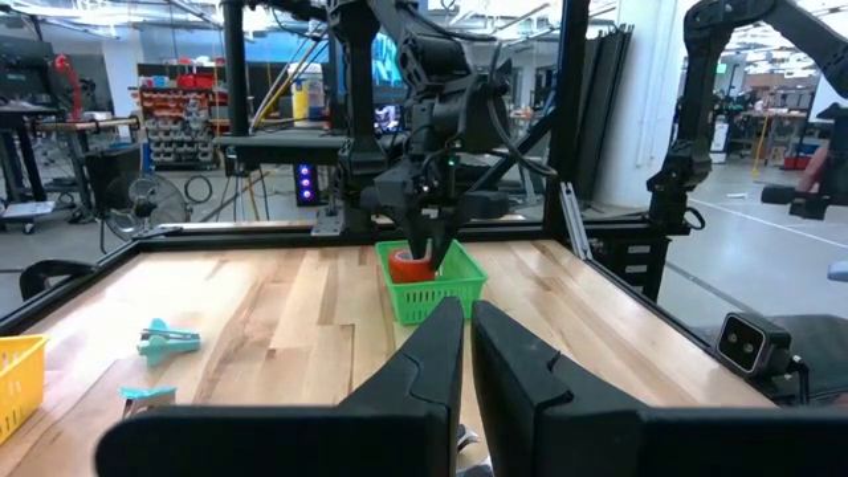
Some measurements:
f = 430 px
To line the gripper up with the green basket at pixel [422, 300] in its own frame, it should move 0.018 meters left and 0.176 meters down.
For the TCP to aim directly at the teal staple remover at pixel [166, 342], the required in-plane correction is 0.275 meters left and 0.186 meters down.
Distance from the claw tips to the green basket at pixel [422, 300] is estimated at 0.390 meters.
